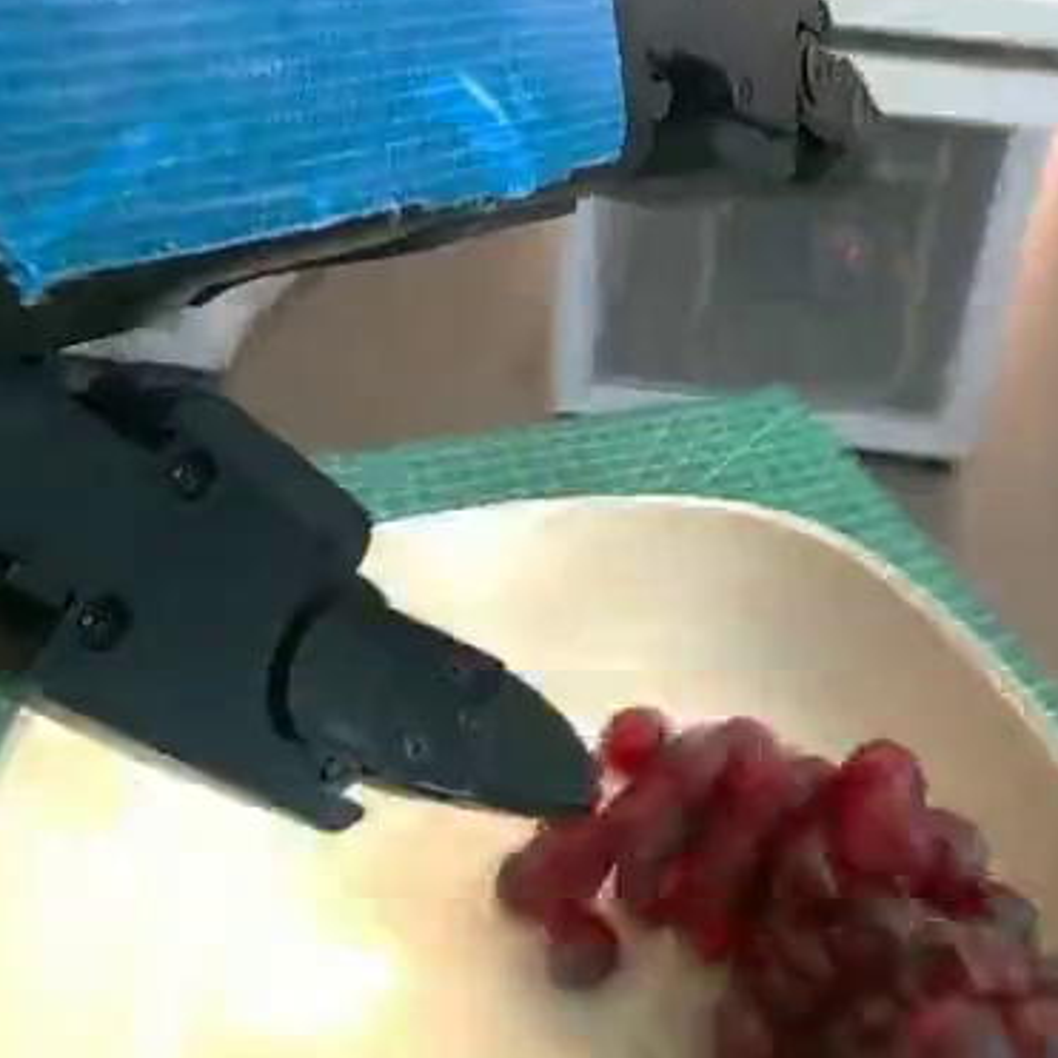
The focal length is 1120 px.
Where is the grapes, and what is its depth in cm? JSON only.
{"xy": [794, 885], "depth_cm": 24.6}
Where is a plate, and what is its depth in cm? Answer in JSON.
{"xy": [155, 908], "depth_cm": 24.7}
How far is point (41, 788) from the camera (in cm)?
22.7
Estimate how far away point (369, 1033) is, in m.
0.242
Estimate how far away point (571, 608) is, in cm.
33.2
